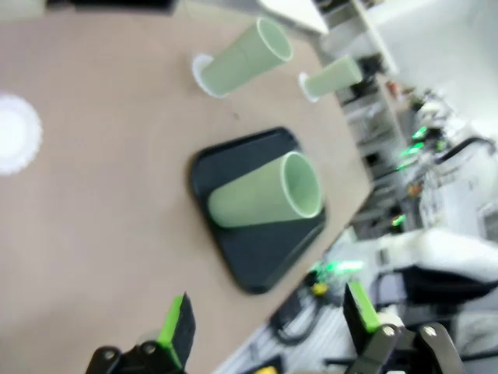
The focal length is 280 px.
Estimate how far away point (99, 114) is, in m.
0.34
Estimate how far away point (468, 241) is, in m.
0.65
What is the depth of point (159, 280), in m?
0.35
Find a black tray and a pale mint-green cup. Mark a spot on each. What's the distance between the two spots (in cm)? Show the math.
Black tray: pixel (260, 252), depth ≈ 49.4 cm
Pale mint-green cup: pixel (281, 191), depth ≈ 32.3 cm
Gap in the image plane ≈ 11.0 cm
Depth gap = 49.4 - 32.3 = 17.1 cm
Straight-line distance = sqrt(gap in the image plane^2 + depth gap^2) = sqrt(11.0^2 + 17.1^2) = 20.3 cm
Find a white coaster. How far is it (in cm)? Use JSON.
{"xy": [201, 60], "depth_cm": 50.6}
